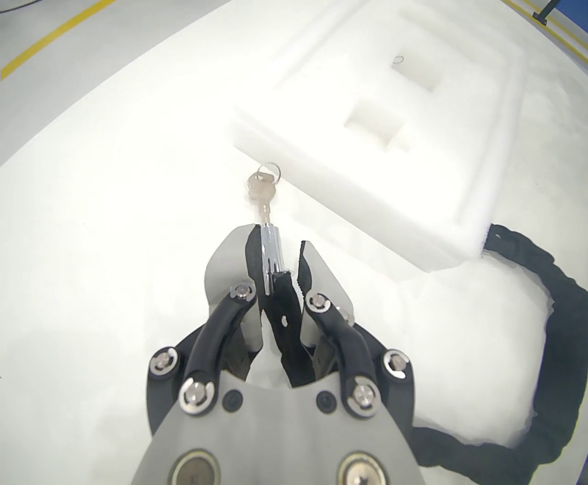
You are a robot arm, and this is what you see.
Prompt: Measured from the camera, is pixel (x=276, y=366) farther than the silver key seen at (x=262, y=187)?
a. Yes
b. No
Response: b. No

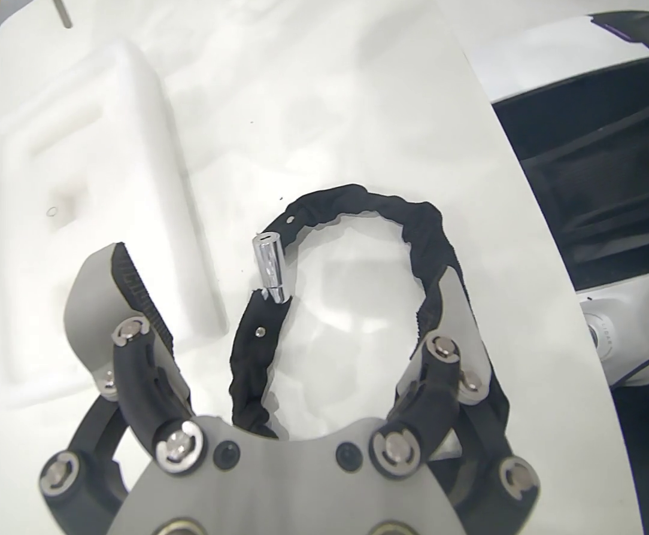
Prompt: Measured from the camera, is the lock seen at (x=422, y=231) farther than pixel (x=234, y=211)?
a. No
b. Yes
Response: a. No

